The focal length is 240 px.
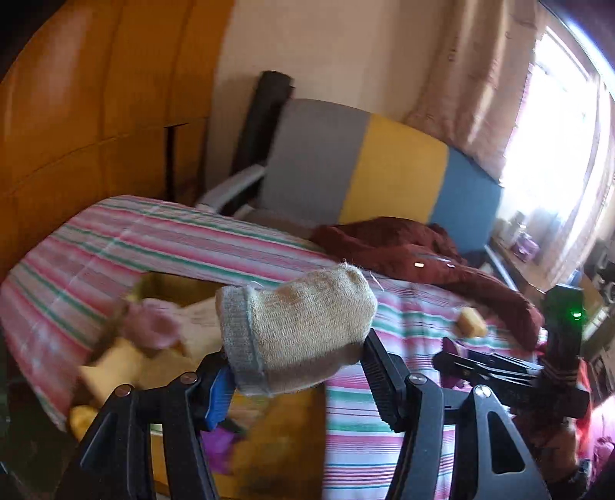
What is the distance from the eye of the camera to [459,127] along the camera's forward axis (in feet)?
2.505

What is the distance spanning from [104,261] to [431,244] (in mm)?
801

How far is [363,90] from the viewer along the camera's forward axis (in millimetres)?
902

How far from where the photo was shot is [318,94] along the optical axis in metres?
0.959

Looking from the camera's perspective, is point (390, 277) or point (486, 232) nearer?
point (390, 277)

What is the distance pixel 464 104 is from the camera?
2.266 feet

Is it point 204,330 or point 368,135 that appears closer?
point 204,330

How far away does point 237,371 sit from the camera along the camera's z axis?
88 mm

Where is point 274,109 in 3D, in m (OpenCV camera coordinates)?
(-0.129, -0.737, 0.912)

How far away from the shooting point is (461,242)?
92.5 centimetres

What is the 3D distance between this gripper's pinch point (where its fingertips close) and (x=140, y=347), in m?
0.198

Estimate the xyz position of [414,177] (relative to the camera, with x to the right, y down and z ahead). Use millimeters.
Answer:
(476, -384, 863)

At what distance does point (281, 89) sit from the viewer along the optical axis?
0.879m

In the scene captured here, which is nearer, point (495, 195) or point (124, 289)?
point (124, 289)

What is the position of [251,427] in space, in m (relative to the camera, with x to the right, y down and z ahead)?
(-0.056, 0.177, 0.215)

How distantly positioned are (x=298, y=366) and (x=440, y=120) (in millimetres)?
1219

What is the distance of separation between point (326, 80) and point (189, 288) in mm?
1173

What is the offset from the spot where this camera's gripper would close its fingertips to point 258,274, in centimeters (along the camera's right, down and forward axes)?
(-7.8, -2.3, 28.4)

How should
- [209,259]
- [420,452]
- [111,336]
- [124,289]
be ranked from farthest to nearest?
[209,259]
[124,289]
[111,336]
[420,452]

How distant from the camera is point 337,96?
3.121 ft

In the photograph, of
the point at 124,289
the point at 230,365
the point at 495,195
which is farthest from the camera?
the point at 495,195

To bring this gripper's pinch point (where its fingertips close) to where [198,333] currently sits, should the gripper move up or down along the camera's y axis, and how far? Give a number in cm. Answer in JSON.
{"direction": "down", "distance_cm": 3.9}

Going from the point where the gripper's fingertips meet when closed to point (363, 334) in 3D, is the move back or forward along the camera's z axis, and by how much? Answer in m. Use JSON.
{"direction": "back", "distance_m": 0.025}

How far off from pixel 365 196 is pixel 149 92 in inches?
40.19

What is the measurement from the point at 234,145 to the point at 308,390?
1337mm

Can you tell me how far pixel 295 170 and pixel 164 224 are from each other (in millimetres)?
636

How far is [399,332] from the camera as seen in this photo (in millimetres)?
385
